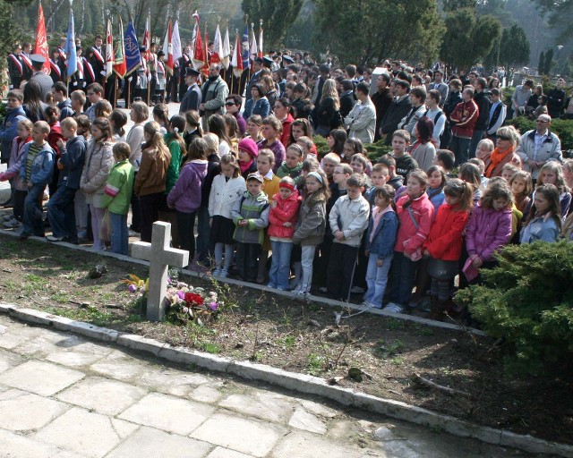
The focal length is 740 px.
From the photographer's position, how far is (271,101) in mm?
14664

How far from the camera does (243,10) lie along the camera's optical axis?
44688 millimetres

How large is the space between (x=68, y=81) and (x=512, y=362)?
17.0 meters

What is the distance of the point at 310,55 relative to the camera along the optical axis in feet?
126

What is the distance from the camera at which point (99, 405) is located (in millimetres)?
5727

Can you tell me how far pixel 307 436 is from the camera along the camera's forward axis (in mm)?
5512

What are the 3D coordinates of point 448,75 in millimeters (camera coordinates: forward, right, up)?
(35188, 7684, 7301)

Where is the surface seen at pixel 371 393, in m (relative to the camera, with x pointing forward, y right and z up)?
(6.09, 0.70, -1.35)

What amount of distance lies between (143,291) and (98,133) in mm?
2711

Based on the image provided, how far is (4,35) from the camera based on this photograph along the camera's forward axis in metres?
17.5

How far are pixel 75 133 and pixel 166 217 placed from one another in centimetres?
167

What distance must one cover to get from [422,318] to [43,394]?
12.9 ft

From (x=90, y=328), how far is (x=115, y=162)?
3124mm

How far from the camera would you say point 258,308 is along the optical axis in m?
7.89

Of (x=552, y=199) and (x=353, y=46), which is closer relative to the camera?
(x=552, y=199)

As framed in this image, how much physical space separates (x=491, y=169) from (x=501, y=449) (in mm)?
5140

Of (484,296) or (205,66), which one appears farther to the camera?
(205,66)

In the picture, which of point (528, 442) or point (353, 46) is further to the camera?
point (353, 46)

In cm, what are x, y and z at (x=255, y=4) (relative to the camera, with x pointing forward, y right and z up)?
(4053, -169, 1228)

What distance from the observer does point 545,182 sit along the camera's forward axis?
7.91 metres

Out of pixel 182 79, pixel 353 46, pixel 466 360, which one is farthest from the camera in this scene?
pixel 353 46

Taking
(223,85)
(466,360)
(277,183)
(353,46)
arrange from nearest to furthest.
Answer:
(466,360)
(277,183)
(223,85)
(353,46)

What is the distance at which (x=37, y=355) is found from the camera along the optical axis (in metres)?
6.51
